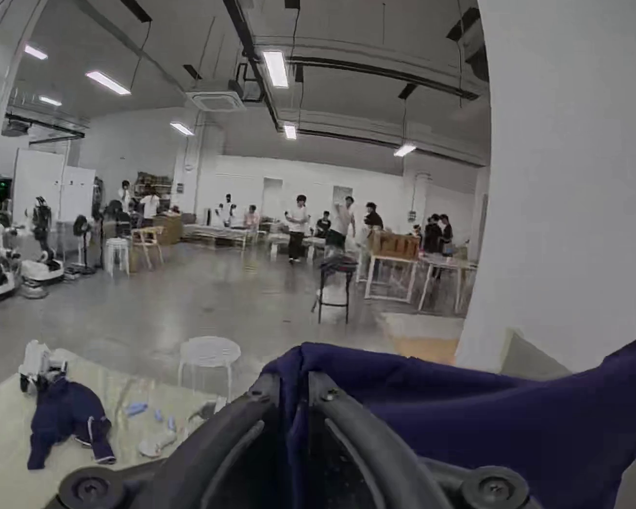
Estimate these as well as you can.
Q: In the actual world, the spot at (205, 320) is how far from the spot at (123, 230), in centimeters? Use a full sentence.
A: A straight line from the spot at (205, 320) to the spot at (123, 230) would be 299.9 cm long.
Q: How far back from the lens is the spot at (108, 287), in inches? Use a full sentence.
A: From where the picture was taken, the spot at (108, 287) is about 116.1 in away.
